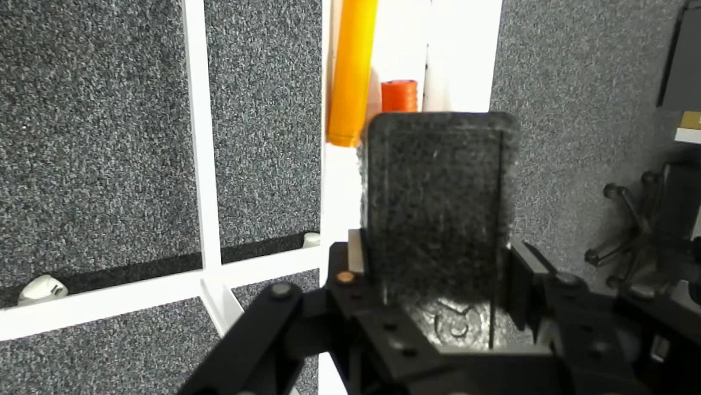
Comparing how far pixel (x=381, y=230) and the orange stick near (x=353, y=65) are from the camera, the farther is the orange stick near (x=353, y=65).
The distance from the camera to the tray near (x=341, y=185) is 0.21 metres.
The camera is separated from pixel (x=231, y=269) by 0.93 metres.
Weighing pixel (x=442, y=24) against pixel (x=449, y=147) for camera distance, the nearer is pixel (x=449, y=147).
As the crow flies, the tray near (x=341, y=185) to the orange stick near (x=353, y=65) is 0.06 metres.
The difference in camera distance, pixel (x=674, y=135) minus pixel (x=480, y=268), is 2.01 metres.
